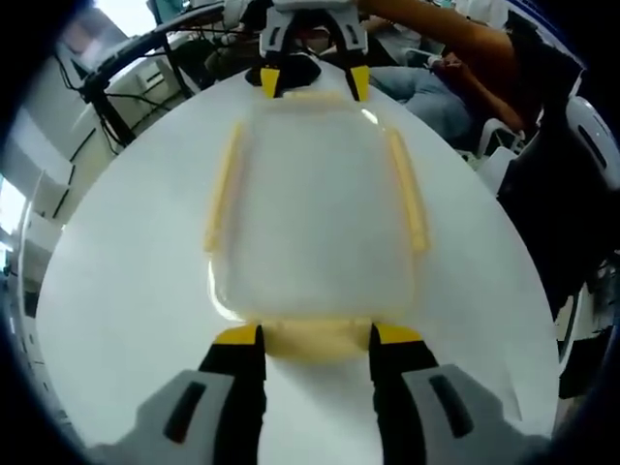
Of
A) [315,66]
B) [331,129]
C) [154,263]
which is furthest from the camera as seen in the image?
[315,66]

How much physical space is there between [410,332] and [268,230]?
11.3 centimetres

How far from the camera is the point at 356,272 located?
0.438 feet

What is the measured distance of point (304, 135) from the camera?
0.578 ft

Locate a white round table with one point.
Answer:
(116, 271)

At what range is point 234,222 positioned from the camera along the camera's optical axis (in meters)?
0.15

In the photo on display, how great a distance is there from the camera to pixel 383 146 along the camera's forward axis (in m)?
0.17

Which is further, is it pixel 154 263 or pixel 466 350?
pixel 154 263

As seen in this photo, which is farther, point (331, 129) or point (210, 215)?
point (331, 129)

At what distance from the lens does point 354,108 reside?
7.50 inches

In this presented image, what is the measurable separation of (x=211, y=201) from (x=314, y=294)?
11.3 cm

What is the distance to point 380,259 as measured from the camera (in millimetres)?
136

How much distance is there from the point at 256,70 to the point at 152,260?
0.848 ft

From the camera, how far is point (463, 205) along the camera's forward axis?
15.0 centimetres

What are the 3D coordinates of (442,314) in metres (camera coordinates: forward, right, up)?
(0.121, 0.096, -0.062)

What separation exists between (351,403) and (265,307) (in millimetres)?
93

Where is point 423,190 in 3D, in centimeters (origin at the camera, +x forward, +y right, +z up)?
(15.5, 9.5, 3.5)

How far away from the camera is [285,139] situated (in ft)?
0.57

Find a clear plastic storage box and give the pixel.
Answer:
(315, 208)
